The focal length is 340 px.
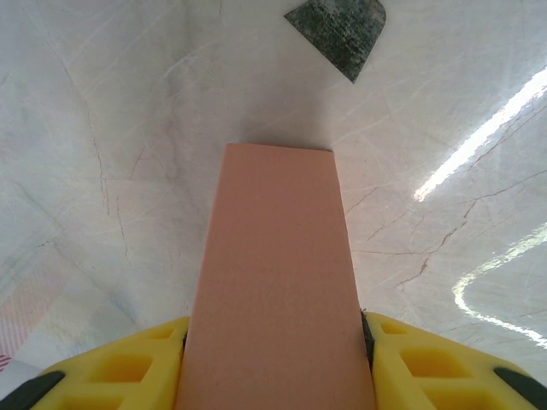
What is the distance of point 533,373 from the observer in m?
0.201

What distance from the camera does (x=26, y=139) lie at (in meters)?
0.164

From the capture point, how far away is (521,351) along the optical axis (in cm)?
18.8

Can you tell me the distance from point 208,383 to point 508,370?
56 mm

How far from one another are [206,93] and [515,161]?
0.355 feet

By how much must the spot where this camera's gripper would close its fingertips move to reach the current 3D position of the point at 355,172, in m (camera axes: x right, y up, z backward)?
(0.032, 0.048, -0.037)

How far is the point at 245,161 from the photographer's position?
117mm

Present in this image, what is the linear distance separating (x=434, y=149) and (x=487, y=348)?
14.9 centimetres

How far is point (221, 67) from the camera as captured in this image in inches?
4.44

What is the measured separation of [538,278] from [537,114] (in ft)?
0.276

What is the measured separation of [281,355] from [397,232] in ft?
0.311

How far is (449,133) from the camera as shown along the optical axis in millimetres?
109

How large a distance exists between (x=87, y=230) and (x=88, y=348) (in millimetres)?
295

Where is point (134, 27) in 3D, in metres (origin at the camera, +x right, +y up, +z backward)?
(-0.045, 0.059, -0.110)

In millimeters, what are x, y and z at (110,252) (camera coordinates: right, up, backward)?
(-107, -31, -225)

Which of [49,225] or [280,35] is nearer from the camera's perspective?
[280,35]

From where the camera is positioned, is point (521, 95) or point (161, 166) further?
point (161, 166)

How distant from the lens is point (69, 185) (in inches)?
7.18

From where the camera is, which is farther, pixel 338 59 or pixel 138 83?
pixel 138 83

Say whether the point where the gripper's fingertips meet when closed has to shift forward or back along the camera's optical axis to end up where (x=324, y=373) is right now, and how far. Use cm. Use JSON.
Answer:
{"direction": "back", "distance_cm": 2.3}

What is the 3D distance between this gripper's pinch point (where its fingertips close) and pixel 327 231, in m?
0.032

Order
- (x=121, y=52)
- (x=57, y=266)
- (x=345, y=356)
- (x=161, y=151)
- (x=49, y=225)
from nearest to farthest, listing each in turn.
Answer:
(x=345, y=356) → (x=121, y=52) → (x=161, y=151) → (x=49, y=225) → (x=57, y=266)

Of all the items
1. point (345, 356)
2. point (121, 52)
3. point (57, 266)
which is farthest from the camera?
point (57, 266)

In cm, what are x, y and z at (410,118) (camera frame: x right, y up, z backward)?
(4.6, 2.9, -10.9)

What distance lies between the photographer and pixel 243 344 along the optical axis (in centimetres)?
7.3

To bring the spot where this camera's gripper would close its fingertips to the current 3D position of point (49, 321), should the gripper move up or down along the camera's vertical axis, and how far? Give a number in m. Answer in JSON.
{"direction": "down", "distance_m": 0.096}

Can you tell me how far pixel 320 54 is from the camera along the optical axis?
102 mm
